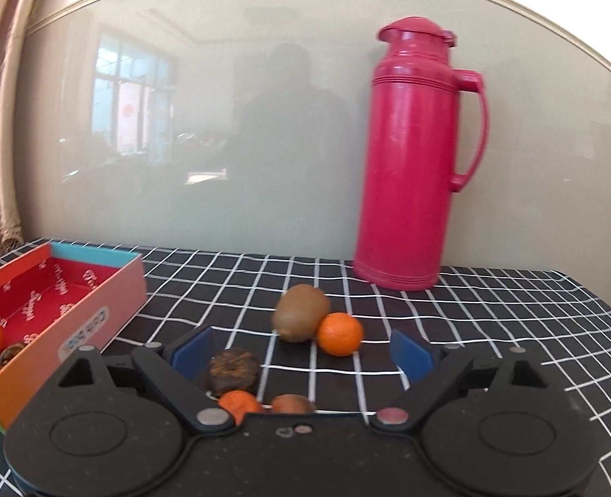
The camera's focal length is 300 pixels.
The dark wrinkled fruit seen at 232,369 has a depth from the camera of 20.1 cm.
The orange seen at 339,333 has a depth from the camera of 25.0 cm.
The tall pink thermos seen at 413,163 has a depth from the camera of 35.5 cm.
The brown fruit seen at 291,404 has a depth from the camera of 16.9 cm.
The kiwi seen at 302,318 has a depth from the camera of 26.0 cm.
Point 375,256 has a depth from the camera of 40.5 cm.
